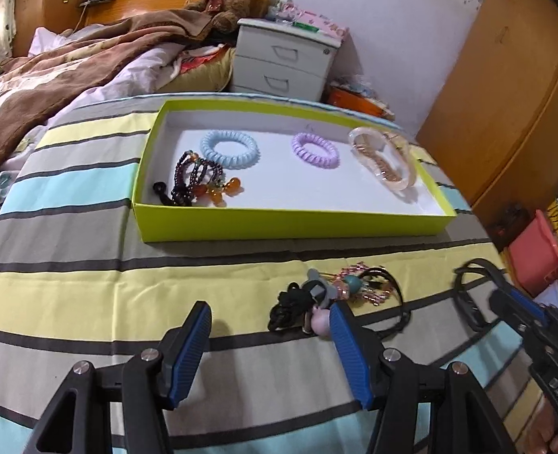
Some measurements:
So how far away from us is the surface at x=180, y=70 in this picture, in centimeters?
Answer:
65.8 cm.
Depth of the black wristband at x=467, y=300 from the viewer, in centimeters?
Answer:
17.7 cm.
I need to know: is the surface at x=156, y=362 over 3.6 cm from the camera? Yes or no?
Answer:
Yes.
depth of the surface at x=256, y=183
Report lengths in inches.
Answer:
7.7 in.
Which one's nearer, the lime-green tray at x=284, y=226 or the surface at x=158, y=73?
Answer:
The lime-green tray at x=284, y=226.
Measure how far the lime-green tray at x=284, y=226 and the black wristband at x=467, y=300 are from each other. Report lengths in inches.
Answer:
7.4 in.
